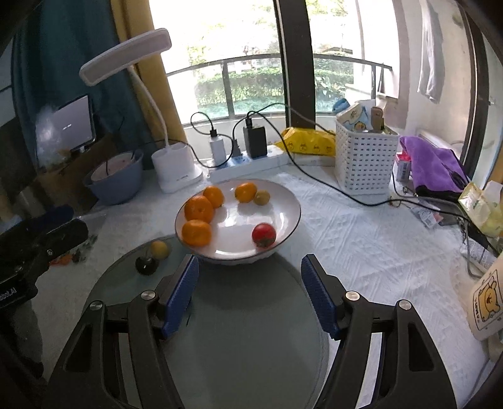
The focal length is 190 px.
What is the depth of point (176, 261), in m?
0.24
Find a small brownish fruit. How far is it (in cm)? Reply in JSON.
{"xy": [262, 197], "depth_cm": 30.3}
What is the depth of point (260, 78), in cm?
153.4
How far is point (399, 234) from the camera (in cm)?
21.8
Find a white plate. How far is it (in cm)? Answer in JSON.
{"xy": [283, 204], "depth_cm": 29.0}
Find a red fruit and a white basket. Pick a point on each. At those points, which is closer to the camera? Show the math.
Red fruit: pixel (263, 234), depth: about 22.5 cm
White basket: pixel (365, 160), depth: about 26.3 cm
Depths: 22.5 < 26.3
Closer to the camera: red fruit
